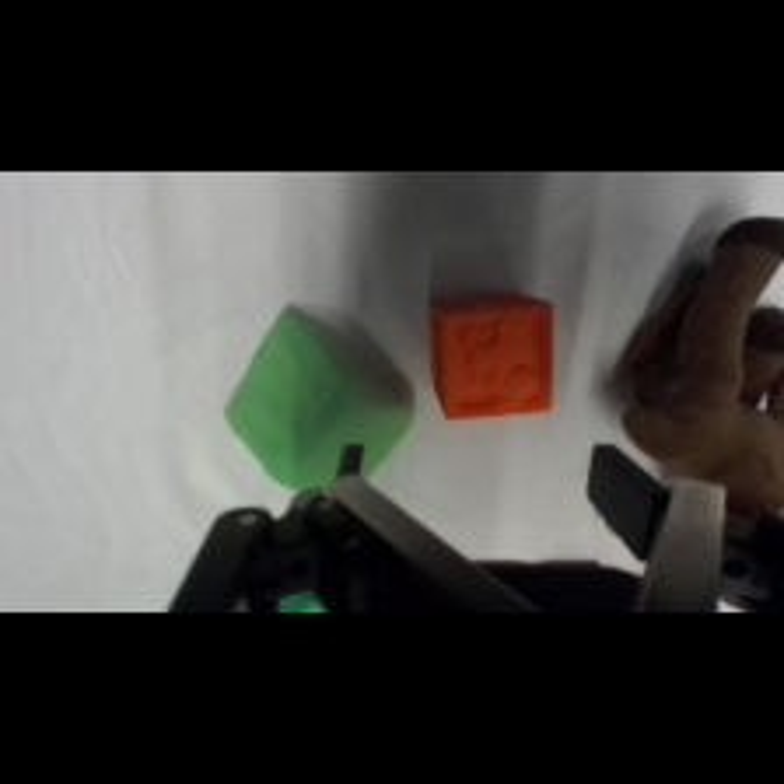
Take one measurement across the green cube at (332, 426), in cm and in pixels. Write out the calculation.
Physical size ≈ 9.8 cm
Edges: (249, 364), (381, 463)
Size in pixels = √((381 - 249)² + (463 - 364)²) = 165 px
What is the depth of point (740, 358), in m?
0.213
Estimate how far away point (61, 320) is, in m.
0.250
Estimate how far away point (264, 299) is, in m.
0.249
